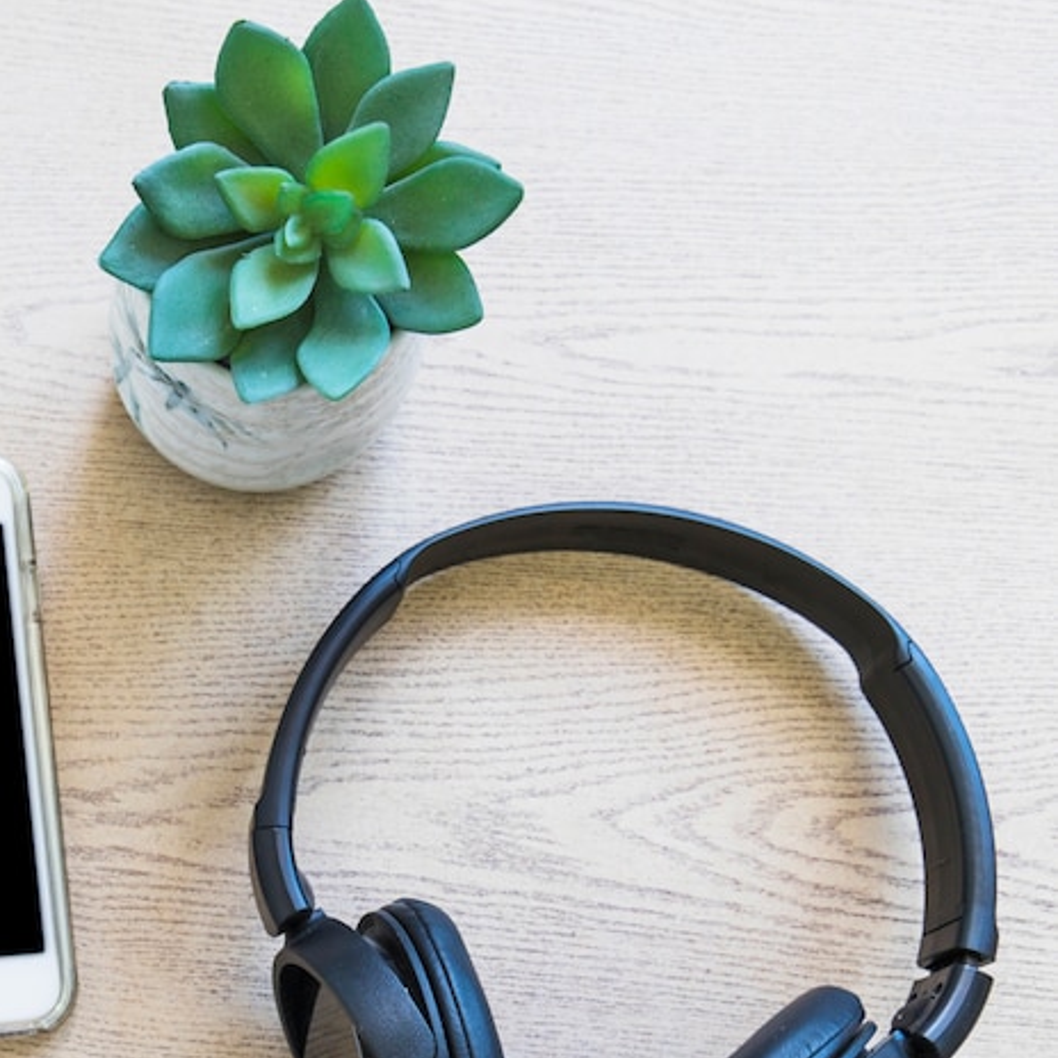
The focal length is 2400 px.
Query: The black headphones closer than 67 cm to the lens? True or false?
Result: true
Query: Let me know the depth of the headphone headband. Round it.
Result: It's roughly 60 cm from the lens.
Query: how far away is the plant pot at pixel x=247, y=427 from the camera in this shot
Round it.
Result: I'd estimate 56 cm.
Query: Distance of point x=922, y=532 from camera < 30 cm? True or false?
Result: false
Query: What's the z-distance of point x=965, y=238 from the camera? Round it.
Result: 63 cm.
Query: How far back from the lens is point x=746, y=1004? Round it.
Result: Looks like 61 cm.
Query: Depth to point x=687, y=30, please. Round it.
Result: Somewhere near 63 cm.
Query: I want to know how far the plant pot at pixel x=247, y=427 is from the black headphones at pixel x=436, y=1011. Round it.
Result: Around 14 cm.
